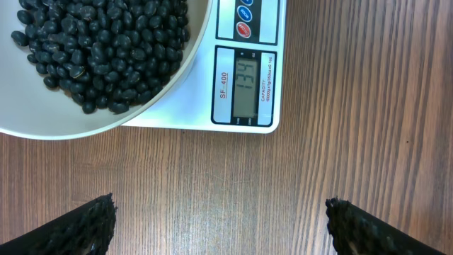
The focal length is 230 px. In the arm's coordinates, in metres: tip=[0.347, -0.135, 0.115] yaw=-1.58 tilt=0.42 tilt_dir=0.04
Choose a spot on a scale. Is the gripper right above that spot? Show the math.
Scale: at (225, 100)
Where the gripper would land: (228, 158)
Offset right in the picture ≈ -0.004 m
Offset up in the picture ≈ 0.055 m
Picture right, in the arm's axes = (cos(yaw), sin(yaw)) = (cos(-1.58), sin(-1.58)) = (-0.009, -1.000)
Picture up, in the arm's axes = (-sin(yaw), cos(yaw)) = (1.000, -0.009)
Move = offset right × picture right + offset up × picture up = -0.004 × (-0.009, -1.000) + 0.055 × (1.000, -0.009) = (0.055, 0.004) m
Target = tip + move = (0.347, -0.135) + (0.055, 0.004) = (0.402, -0.131) m
Length of the move = √(0.055² + 0.004²) = 0.055 m
Lined up (within 0.02 m)? 0.055 ≥ 0.02, so no
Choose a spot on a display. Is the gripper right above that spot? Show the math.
Display: at (244, 110)
Where the gripper would land: (228, 158)
Offset right in the picture ≈ 0.014 m
Offset up in the picture ≈ 0.046 m
Picture right, in the arm's axes = (cos(yaw), sin(yaw)) = (cos(-1.58), sin(-1.58)) = (-0.009, -1.000)
Picture up, in the arm's axes = (-sin(yaw), cos(yaw)) = (1.000, -0.009)
Move = offset right × picture right + offset up × picture up = 0.014 × (-0.009, -1.000) + 0.046 × (1.000, -0.009) = (0.046, -0.014) m
Target = tip + move = (0.347, -0.135) + (0.046, -0.014) = (0.393, -0.149) m
Length of the move = √(0.046² + (-0.014)²) = 0.048 m
Lined up (within 0.02 m)? 0.048 ≥ 0.02, so no
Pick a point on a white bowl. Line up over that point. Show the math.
White bowl: at (41, 115)
Where the gripper would land: (228, 158)
Offset right in the picture ≈ -0.118 m
Offset up in the picture ≈ 0.039 m
Picture right, in the arm's axes = (cos(yaw), sin(yaw)) = (cos(-1.58), sin(-1.58)) = (-0.009, -1.000)
Picture up, in the arm's axes = (-sin(yaw), cos(yaw)) = (1.000, -0.009)
Move = offset right × picture right + offset up × picture up = -0.118 × (-0.009, -1.000) + 0.039 × (1.000, -0.009) = (0.040, 0.118) m
Target = tip + move = (0.347, -0.135) + (0.040, 0.118) = (0.387, -0.017) m
Length of the move = √(0.040² + 0.118²) = 0.125 m
Lined up before moving (within 0.02 m)? 0.125 ≥ 0.02, so no
